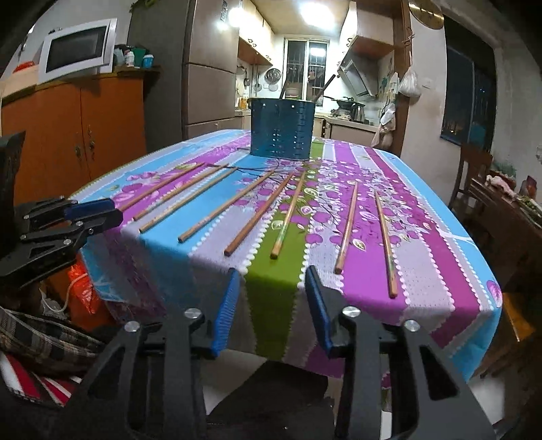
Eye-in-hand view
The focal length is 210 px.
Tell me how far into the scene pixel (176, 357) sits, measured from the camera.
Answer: approx. 0.050 m
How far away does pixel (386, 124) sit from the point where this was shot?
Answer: approx. 1.353 m
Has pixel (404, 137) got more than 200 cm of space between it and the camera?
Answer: nope
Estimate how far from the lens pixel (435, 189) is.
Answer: approx. 1.424 m
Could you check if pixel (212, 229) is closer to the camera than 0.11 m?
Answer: nope
